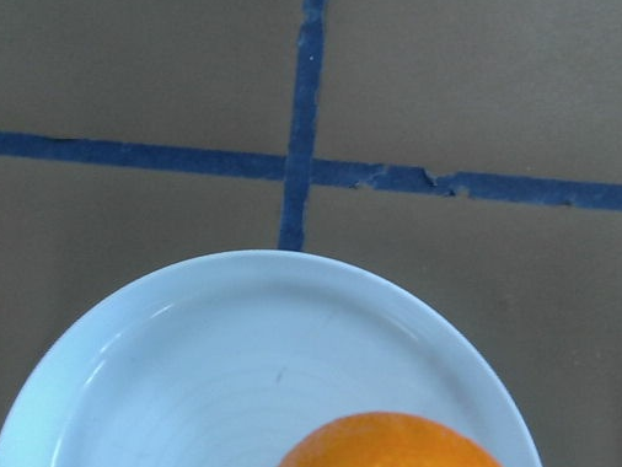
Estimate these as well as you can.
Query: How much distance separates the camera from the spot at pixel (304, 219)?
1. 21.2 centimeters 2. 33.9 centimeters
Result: 1.
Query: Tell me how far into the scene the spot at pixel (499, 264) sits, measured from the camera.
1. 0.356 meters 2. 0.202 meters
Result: 2.
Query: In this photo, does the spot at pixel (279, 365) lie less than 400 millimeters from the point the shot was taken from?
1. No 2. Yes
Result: 2.
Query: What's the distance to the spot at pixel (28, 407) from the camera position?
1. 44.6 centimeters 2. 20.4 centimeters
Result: 2.
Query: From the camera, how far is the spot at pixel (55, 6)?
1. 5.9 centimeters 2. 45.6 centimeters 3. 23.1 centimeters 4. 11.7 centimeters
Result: 3.
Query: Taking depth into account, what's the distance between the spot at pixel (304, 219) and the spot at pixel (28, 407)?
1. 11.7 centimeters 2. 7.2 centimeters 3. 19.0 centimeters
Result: 1.
